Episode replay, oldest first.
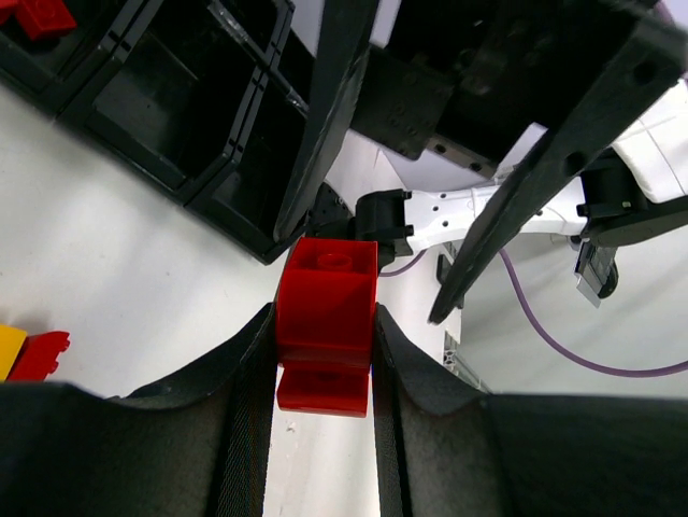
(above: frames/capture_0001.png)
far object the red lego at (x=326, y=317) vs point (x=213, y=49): point (x=213, y=49)
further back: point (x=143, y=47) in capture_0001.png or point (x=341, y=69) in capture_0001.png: point (x=143, y=47) in capture_0001.png
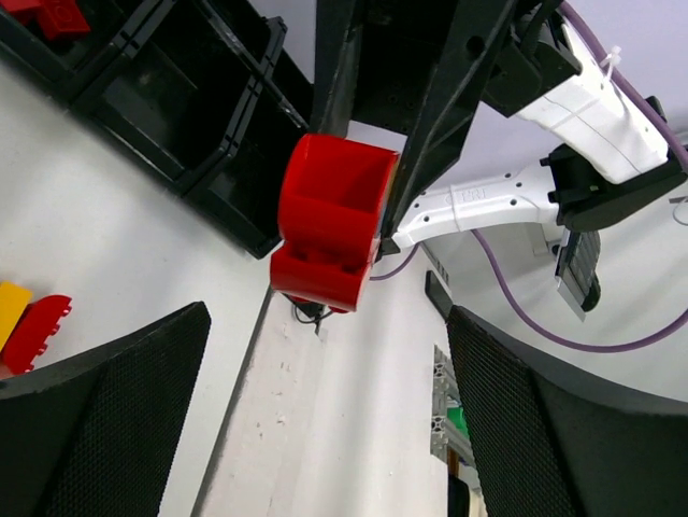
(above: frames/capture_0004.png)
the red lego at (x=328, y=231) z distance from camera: 13.0 centimeters
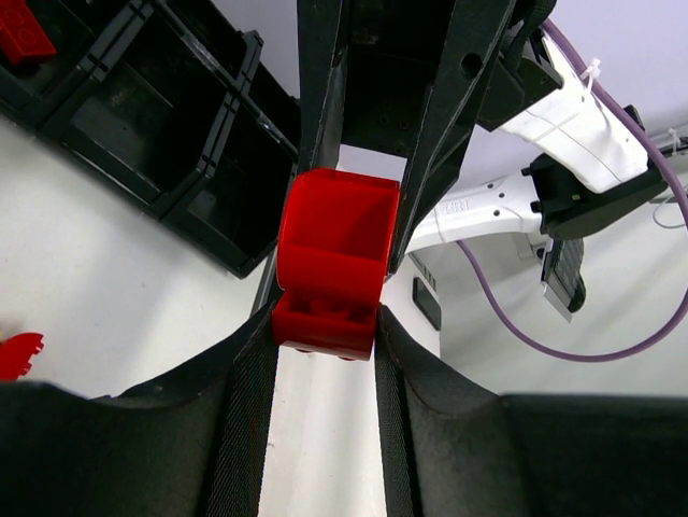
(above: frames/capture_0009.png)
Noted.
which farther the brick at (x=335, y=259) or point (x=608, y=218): point (x=608, y=218)
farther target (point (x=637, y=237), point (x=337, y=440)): point (x=637, y=237)
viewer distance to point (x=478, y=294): 123.1 centimeters
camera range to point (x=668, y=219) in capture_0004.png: 96.7 centimeters
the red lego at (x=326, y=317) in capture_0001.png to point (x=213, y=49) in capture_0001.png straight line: 40.9 centimeters
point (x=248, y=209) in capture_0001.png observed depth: 49.5 centimeters
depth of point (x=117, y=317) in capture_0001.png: 35.3 centimeters
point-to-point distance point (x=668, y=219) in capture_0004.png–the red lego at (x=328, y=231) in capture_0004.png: 113.5 centimeters
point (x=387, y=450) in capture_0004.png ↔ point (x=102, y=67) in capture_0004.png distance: 65.2 centimeters
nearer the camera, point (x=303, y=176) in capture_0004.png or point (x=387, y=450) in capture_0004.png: point (x=303, y=176) in capture_0004.png
